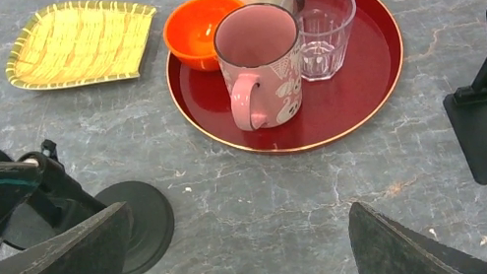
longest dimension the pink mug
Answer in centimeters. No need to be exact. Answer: 14 centimetres
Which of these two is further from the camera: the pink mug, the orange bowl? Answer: The orange bowl
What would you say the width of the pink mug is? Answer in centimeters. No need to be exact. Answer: 8 centimetres
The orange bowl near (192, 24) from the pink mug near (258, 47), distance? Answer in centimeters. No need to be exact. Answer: 13 centimetres
